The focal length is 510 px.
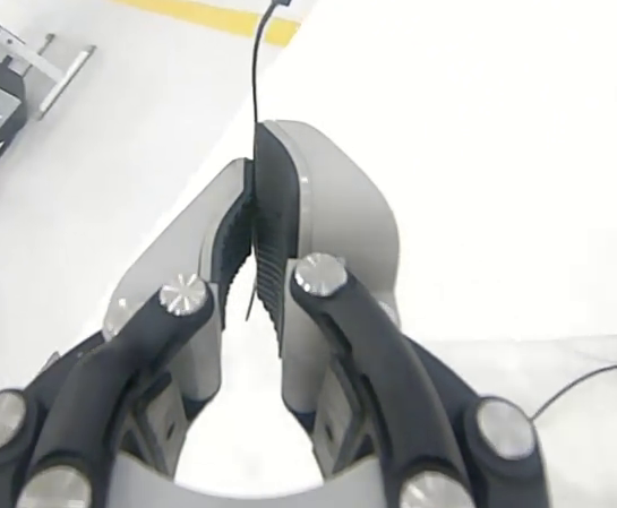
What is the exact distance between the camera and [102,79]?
2.207 metres

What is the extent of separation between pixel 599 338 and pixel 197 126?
156.5 centimetres

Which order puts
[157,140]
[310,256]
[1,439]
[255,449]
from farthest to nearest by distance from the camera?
[157,140] > [255,449] > [310,256] > [1,439]

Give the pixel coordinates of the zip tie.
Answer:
[256, 72]

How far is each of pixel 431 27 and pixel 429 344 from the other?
0.768 feet

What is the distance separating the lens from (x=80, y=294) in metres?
1.647

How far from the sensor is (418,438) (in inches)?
2.77

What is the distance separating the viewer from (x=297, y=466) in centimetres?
31.0

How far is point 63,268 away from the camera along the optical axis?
175.8cm

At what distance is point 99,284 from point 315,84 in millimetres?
1396

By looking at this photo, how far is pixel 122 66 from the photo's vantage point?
2140 mm

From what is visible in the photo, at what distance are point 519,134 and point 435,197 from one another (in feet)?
0.201

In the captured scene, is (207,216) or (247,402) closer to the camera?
(207,216)

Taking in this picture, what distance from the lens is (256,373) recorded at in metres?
0.344

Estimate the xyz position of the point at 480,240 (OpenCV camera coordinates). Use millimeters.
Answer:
(94, -11, 299)

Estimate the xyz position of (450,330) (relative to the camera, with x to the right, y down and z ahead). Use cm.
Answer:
(7.3, 3.7, 29.1)

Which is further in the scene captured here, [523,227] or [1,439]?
[523,227]

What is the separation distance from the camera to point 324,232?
0.092 metres
